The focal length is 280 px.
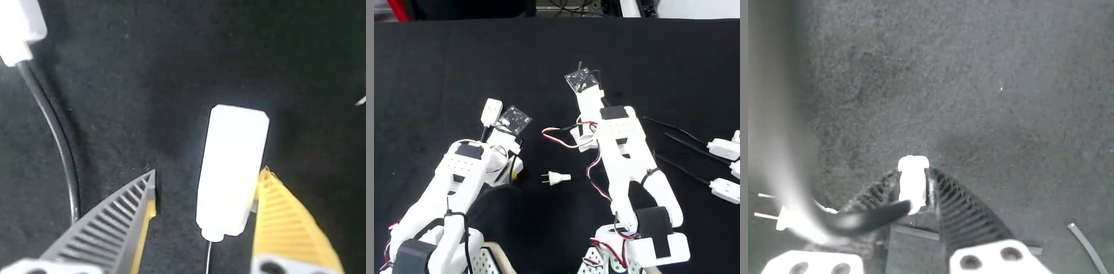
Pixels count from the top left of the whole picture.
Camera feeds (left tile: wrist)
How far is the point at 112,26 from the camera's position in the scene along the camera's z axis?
0.130 metres

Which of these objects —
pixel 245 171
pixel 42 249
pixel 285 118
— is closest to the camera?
pixel 245 171

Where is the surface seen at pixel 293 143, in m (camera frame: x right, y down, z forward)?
(0.052, 0.003, 0.135)

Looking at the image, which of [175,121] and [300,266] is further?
[175,121]

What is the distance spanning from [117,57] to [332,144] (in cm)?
10.8

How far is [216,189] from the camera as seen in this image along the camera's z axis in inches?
4.52

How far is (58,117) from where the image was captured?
0.141m

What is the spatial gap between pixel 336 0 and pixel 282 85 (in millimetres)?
40

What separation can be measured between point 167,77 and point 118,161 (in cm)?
4.9

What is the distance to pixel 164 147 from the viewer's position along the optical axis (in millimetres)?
140

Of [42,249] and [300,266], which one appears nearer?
[300,266]

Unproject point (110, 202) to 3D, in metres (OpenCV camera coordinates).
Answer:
(-0.026, 0.024, 0.102)

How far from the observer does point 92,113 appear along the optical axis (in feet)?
0.456

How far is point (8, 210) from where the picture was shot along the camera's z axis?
0.507 feet

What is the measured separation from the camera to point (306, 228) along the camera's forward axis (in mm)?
90

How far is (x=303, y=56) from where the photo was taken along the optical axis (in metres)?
0.127

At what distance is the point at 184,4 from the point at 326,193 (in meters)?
0.110

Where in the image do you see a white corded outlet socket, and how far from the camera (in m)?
(232, 166), 0.113 m
